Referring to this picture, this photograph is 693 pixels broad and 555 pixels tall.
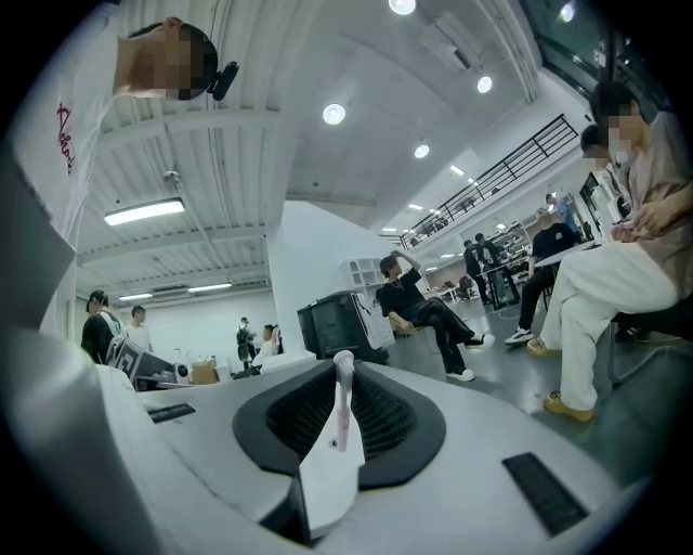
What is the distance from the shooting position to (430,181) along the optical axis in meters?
5.872

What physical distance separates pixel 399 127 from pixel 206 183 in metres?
5.369

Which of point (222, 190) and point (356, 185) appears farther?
point (356, 185)

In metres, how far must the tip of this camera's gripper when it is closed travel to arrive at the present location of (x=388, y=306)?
1.729

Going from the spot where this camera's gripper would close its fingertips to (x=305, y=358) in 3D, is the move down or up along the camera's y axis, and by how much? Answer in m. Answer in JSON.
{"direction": "down", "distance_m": 0.654}

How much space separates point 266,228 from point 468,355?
304.2 centimetres

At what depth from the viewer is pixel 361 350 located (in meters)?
1.751

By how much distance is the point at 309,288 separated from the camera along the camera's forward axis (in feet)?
9.113

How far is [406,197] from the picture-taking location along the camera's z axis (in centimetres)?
687.9

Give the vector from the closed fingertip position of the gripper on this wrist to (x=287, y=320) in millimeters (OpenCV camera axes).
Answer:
(-748, 510, 1867)

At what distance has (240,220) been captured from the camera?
227.1cm

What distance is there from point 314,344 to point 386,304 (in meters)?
1.100

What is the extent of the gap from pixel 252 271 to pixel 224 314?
1.810m

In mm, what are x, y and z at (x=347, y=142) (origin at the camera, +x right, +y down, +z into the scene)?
(3, -4063, 4174)

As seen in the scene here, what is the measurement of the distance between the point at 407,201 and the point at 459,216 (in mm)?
2730

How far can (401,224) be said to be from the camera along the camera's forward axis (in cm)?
846.1

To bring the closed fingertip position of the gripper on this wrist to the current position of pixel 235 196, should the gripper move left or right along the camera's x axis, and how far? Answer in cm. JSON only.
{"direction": "left", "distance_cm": 148.2}

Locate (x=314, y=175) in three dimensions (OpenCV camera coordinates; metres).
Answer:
(-1.121, -3.496, 5.090)

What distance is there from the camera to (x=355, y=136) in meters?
4.011

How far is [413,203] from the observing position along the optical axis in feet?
24.204

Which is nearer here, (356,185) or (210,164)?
(210,164)

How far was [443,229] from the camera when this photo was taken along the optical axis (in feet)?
17.639

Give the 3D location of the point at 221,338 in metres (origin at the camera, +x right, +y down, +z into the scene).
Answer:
(-3.631, 1.816, 3.886)

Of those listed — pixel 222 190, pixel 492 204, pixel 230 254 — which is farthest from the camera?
pixel 492 204

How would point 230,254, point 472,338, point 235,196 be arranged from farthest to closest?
point 230,254
point 235,196
point 472,338

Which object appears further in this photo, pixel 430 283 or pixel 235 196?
pixel 430 283

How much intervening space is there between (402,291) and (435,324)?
0.589 metres
